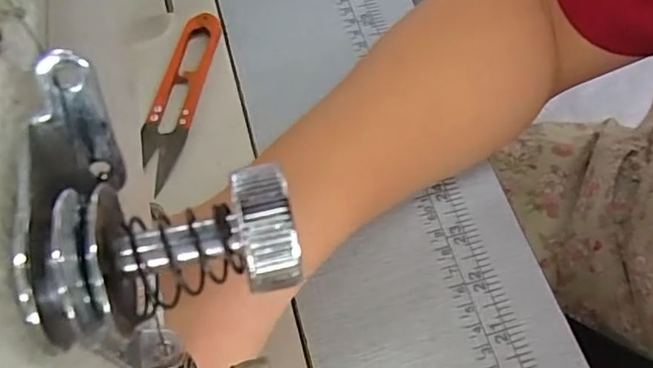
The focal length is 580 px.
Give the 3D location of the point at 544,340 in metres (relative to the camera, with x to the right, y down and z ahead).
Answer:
(0.105, 0.074, 0.281)

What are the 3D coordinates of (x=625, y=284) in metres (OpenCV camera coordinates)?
(0.199, 0.067, 0.387)

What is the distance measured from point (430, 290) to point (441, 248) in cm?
2.3

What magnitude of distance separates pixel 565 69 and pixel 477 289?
5.05 inches

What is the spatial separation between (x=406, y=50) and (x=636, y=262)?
0.690 ft

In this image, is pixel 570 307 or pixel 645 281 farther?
pixel 570 307

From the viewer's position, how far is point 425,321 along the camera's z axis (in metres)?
0.282

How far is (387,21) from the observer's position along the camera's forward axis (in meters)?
0.365

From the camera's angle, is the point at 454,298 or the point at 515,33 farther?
the point at 454,298

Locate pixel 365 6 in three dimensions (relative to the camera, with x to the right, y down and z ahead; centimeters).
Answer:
(2.6, -11.7, 37.3)

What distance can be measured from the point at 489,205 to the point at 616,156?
18.6 centimetres

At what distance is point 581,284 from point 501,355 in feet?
0.585

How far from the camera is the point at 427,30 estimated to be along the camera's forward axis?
10.76 inches

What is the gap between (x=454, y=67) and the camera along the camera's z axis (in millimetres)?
256

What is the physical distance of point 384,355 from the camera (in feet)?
0.901

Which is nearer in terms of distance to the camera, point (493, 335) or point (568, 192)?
point (493, 335)

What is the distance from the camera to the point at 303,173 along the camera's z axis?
0.234 meters

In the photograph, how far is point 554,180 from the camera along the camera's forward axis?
486 mm

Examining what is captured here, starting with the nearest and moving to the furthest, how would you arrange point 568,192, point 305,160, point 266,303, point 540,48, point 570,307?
1. point 266,303
2. point 305,160
3. point 540,48
4. point 570,307
5. point 568,192

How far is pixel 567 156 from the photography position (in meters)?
0.495

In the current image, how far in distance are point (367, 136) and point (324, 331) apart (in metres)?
0.098

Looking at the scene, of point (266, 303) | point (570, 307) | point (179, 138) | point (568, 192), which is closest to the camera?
point (266, 303)

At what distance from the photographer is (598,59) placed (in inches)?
11.87
